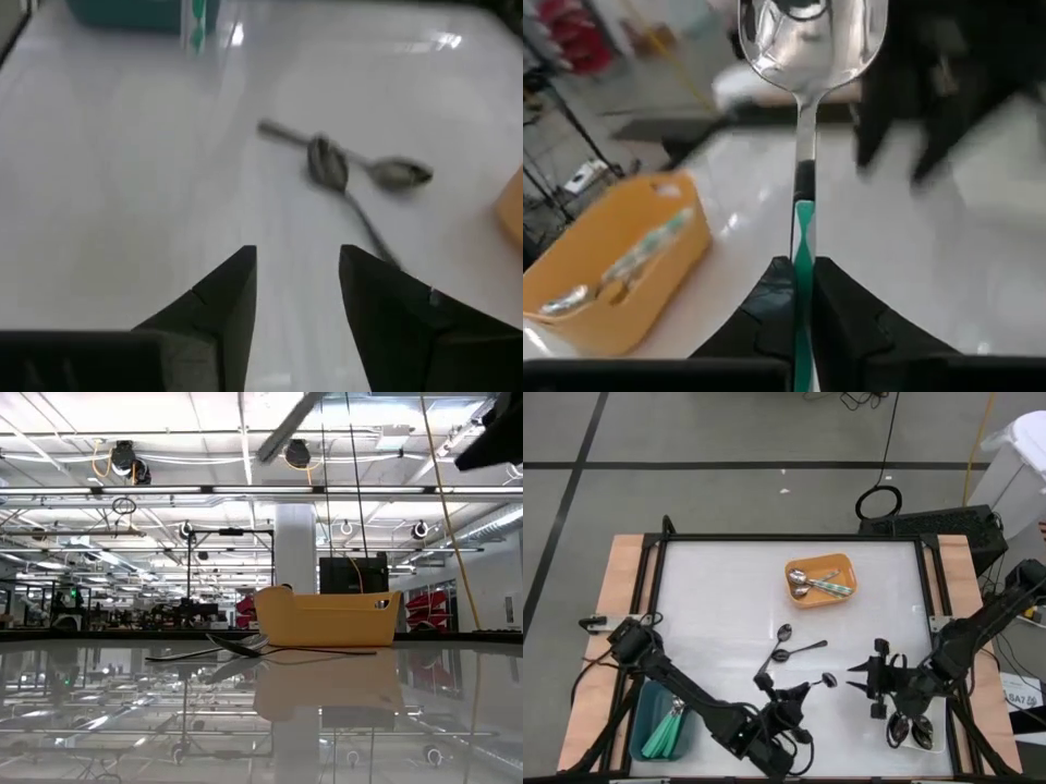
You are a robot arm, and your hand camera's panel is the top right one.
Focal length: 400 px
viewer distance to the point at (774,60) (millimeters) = 109
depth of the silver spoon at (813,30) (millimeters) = 109
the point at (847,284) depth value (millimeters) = 86
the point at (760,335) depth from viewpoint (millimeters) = 62
